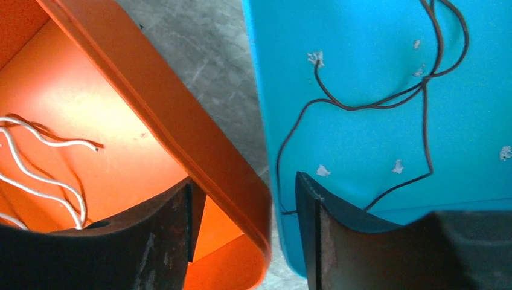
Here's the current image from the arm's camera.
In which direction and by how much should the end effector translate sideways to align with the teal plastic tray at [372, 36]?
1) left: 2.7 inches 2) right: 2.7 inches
2
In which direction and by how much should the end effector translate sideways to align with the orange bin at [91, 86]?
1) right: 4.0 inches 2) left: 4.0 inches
2
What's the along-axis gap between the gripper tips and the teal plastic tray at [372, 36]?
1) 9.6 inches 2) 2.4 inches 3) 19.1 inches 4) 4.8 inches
2
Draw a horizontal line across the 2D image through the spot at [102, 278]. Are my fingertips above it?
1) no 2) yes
2
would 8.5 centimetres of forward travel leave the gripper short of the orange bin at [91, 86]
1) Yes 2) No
2
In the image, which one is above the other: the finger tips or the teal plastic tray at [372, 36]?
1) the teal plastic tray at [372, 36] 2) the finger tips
1
